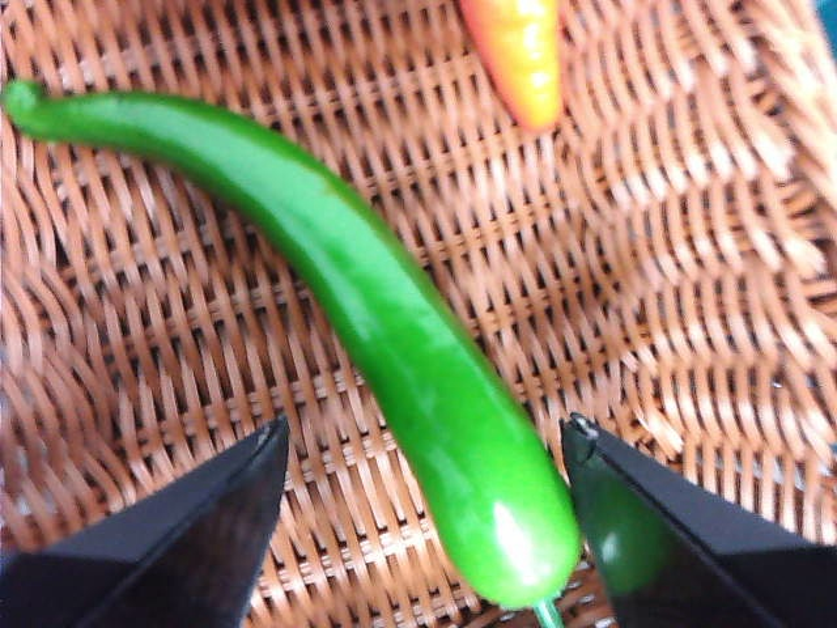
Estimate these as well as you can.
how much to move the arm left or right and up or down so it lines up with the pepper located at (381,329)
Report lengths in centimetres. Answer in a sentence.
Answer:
The gripper is lined up with the pepper located at (381,329) once it moves 1.0cm left and 2.5cm up.
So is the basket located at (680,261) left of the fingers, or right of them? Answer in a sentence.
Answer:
From the hand's current position, the basket located at (680,261) is to the right.
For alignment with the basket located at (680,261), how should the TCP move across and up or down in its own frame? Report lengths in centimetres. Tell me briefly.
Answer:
It's 6.2cm right and 3.3cm up in the gripper's frame.
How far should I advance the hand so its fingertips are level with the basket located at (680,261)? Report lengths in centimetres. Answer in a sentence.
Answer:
The forward distance from the fingertips along the approach axis to the basket located at (680,261) is 2.7cm.
